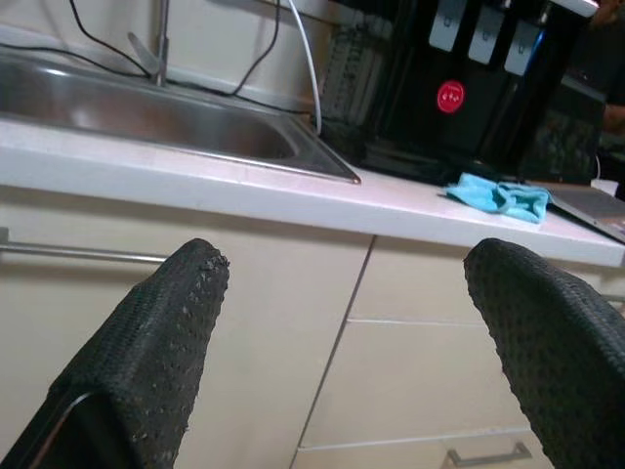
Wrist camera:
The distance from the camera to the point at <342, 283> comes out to 48.1 centimetres.
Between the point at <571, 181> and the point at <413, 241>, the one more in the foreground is the point at <413, 241>.
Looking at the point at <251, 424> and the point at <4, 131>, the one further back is the point at <251, 424>.
